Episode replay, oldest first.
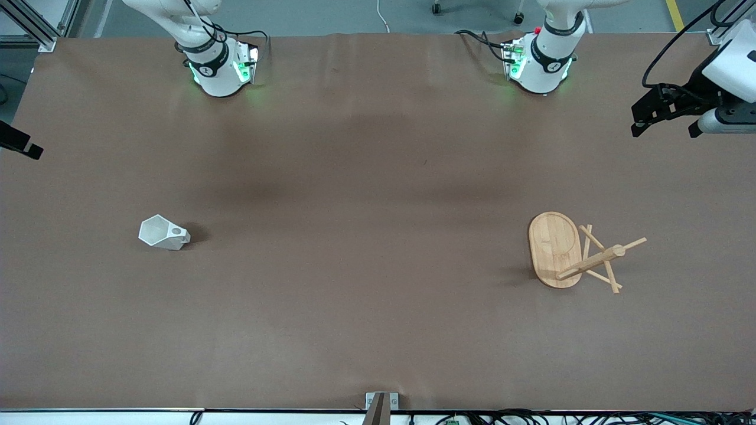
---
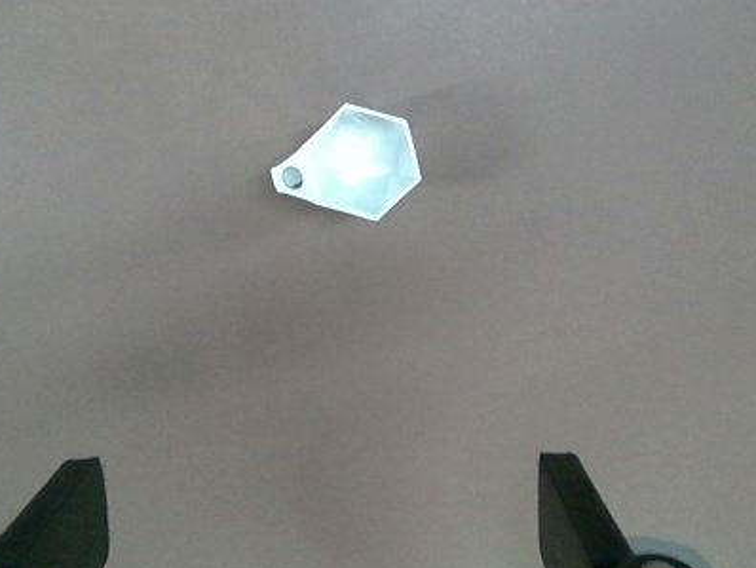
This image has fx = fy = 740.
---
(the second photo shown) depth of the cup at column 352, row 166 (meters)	0.615
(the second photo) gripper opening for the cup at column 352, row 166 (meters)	0.103
